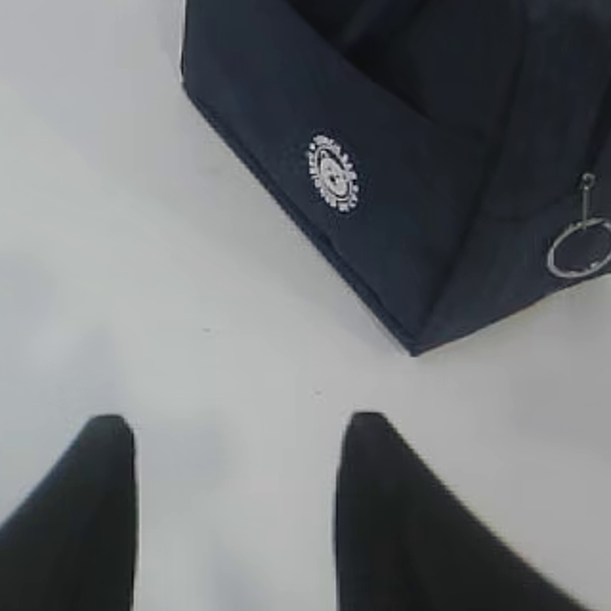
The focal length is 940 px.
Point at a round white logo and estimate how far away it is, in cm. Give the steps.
Pixel: (333, 176)
Opposite edges: (317, 135), (349, 213)
Size in the image = sqrt((349 - 317)^2 + (213 - 135)^2) = 84 px
Physical size ≈ 3.5 cm
Depth = focal length * physical size / size in the image = 940 * 3.5 / 84 = 39.2 cm
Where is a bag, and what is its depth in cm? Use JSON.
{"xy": [447, 58], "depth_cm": 31.2}
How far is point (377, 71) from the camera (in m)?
0.34
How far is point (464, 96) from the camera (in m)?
0.31
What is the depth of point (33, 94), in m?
0.51
